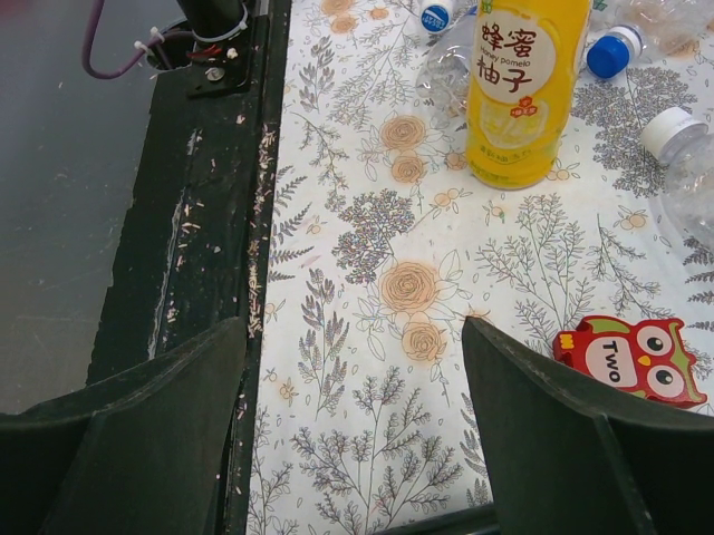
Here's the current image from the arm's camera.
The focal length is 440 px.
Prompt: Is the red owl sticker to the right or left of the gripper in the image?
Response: right

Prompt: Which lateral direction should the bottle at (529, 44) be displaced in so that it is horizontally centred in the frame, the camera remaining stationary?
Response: left

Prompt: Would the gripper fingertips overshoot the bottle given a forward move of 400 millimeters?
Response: yes

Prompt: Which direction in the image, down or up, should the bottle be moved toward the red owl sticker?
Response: down

